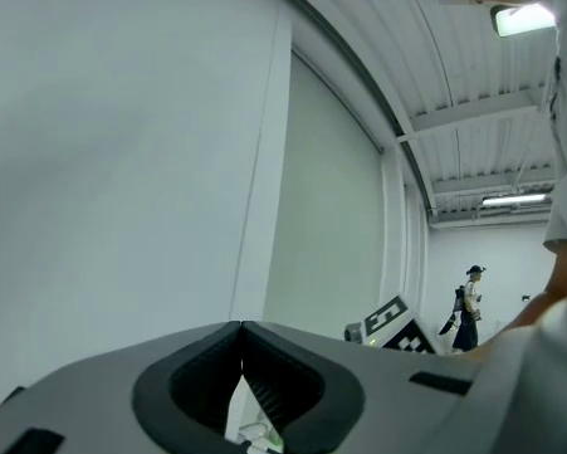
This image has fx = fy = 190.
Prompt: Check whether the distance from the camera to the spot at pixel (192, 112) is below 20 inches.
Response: yes

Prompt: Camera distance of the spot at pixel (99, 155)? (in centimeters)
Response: roughly 22.0 centimeters

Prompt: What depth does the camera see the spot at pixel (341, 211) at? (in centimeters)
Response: roughly 111.5 centimeters

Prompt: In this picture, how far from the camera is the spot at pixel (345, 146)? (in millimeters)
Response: roughly 1272 millimeters

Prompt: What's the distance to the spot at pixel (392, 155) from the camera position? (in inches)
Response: roughly 74.0 inches

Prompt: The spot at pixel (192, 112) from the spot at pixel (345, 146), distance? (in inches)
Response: roughly 45.2 inches

